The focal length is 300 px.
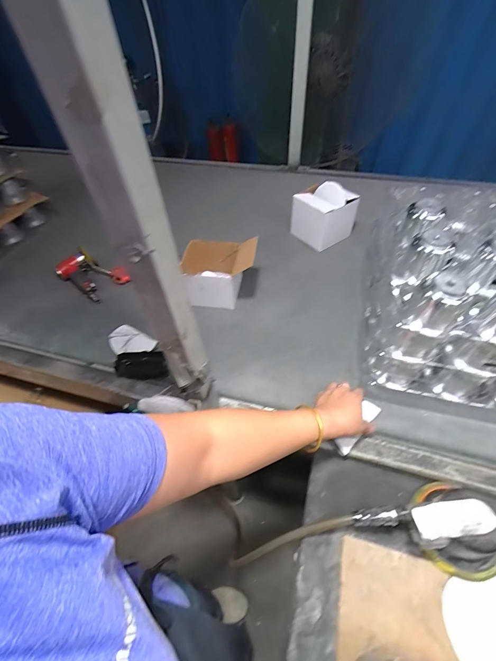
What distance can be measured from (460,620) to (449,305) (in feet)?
1.325

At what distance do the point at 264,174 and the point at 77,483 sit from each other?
1260 millimetres

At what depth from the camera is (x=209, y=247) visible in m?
0.739

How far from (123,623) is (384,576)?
400 millimetres

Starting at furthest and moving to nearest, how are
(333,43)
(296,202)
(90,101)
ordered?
(333,43)
(296,202)
(90,101)

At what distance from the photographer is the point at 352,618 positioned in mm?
384

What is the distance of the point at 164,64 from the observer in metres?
1.599

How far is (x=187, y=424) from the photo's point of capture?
30.9 cm

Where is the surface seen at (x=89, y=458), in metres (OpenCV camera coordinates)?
(-0.107, 0.086, 0.200)

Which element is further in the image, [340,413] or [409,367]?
[409,367]

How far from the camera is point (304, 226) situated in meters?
0.837

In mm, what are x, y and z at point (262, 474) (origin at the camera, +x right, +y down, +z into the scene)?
(56, 577, 1189)

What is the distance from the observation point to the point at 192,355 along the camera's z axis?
405mm

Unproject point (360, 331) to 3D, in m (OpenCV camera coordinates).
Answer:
(0.247, 0.002, 0.649)

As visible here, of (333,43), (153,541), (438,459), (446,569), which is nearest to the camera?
(446,569)

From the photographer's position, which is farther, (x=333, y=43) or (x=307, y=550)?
(x=333, y=43)

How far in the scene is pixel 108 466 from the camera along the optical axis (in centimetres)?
20.9

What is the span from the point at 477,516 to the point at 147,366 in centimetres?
58.0

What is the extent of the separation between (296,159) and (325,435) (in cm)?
109.0

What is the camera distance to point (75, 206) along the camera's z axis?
1.072 metres

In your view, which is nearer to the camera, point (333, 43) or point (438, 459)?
point (438, 459)

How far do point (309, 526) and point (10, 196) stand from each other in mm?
1311

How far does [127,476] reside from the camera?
8.75 inches
